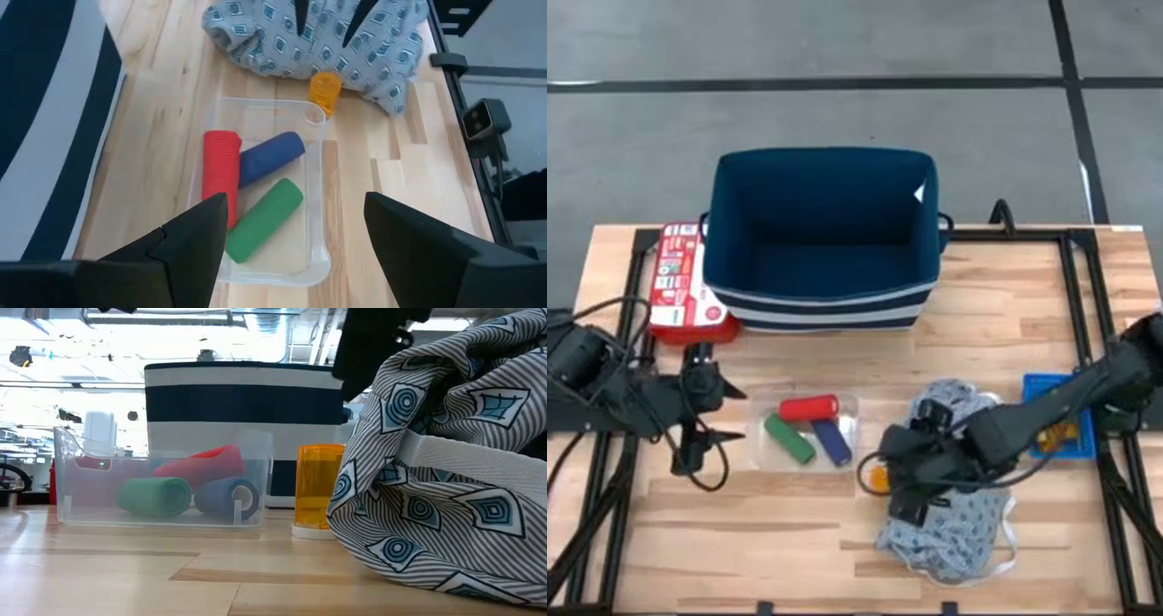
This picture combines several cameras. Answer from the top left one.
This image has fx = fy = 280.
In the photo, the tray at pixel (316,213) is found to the right of the gripper.
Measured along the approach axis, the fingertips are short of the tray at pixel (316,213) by 20.9 centimeters.
